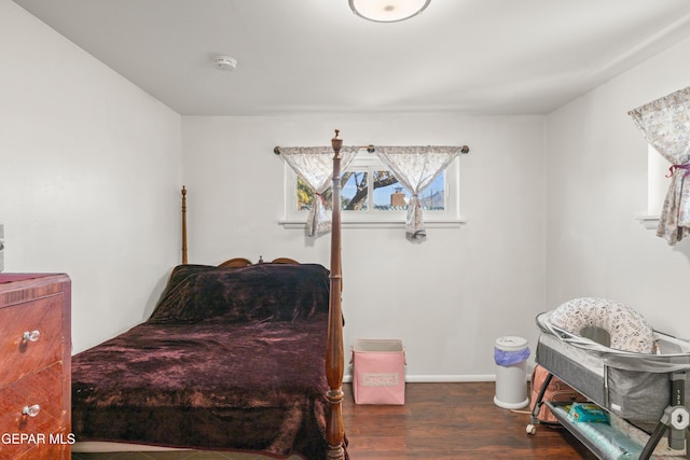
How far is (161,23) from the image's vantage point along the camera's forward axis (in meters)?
1.88

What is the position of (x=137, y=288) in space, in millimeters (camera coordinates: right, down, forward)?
(-1539, 432, 2854)

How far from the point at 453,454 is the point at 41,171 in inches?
108

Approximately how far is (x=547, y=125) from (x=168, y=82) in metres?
3.12

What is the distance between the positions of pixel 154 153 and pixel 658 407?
3.51m

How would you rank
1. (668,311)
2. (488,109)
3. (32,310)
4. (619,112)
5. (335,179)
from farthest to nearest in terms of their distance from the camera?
(488,109), (619,112), (668,311), (335,179), (32,310)

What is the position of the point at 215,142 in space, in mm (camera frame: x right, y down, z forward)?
(-1181, -794, 3498)

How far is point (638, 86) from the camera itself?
235 cm

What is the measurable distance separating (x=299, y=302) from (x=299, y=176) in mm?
1175

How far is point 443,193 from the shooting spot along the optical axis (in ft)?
11.6

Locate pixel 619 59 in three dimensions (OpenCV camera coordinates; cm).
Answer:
(164, -102, 229)

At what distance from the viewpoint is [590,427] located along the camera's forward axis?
2.13m

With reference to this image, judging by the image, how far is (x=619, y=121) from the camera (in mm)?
2525

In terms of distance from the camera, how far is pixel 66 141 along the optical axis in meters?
2.08

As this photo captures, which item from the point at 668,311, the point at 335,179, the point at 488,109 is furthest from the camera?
the point at 488,109

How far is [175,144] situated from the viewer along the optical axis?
3406 millimetres

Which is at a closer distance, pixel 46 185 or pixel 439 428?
pixel 46 185

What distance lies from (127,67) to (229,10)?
107 centimetres

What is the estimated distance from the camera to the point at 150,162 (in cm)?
299

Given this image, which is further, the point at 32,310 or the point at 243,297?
the point at 243,297

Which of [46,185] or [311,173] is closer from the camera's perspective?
[46,185]

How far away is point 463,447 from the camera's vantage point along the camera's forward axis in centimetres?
239

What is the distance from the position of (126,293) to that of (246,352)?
120 centimetres
